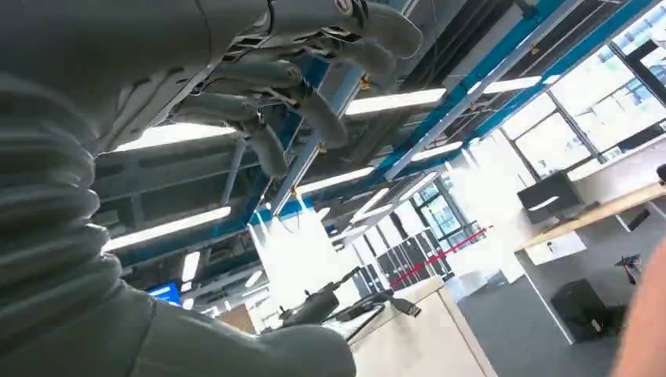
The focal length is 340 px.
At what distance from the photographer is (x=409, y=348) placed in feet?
1.329

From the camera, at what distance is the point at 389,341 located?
0.401 metres

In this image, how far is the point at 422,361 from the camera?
40.3 cm
